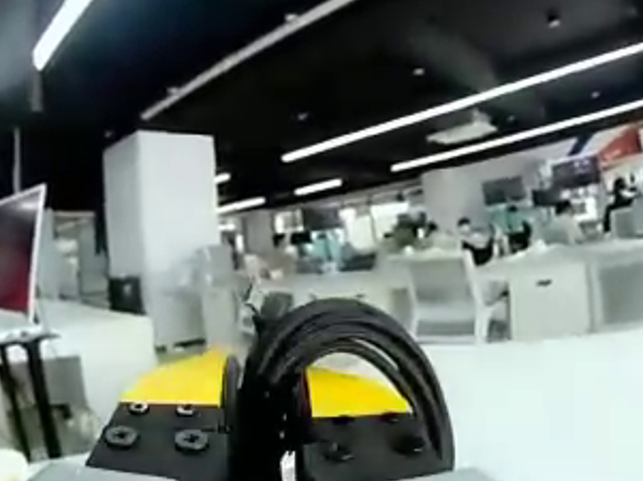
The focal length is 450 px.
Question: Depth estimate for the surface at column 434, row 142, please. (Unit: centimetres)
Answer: approx. 522.0cm

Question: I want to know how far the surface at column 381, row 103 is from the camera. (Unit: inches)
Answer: approx. 187.7in

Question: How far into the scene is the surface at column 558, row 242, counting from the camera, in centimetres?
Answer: approx. 352.7cm

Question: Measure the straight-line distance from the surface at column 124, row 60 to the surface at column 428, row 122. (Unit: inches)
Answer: approx. 131.9in

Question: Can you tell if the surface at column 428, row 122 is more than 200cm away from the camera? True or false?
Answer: true

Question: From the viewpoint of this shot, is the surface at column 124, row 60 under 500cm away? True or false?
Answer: true

